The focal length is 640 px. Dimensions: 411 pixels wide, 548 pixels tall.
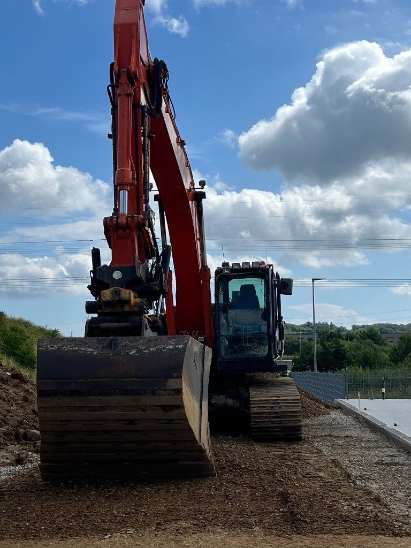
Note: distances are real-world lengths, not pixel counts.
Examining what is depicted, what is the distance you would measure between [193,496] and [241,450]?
345cm

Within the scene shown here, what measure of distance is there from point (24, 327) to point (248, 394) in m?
19.4

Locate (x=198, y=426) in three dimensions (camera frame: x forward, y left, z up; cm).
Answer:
(655, 7, -156)

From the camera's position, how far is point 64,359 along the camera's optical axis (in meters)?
6.08

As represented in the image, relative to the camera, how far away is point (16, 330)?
2459 cm

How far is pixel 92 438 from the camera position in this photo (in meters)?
6.25

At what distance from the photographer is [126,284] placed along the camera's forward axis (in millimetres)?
6699

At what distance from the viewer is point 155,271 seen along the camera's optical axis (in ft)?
23.9

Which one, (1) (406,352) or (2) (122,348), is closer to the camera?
(2) (122,348)

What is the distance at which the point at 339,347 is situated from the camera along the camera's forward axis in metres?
63.7

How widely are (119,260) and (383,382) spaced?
2257 centimetres

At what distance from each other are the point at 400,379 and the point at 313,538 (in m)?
23.9

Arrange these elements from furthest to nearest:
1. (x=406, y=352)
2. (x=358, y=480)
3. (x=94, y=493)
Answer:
(x=406, y=352) → (x=358, y=480) → (x=94, y=493)

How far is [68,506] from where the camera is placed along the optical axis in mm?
5910

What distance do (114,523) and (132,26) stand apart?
5873 millimetres

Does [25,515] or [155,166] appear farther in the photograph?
[155,166]

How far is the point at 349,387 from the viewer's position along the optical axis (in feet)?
85.5

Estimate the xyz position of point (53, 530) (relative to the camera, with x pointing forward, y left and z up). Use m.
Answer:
(5.31, 1.26, -2.13)

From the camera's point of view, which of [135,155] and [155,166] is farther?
[155,166]

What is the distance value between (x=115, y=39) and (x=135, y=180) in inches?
78.1

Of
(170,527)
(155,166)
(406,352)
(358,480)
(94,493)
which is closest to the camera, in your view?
(170,527)

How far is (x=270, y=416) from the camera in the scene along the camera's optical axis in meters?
10.5

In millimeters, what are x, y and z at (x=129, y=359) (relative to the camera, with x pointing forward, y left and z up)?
(6027, 714, -809)
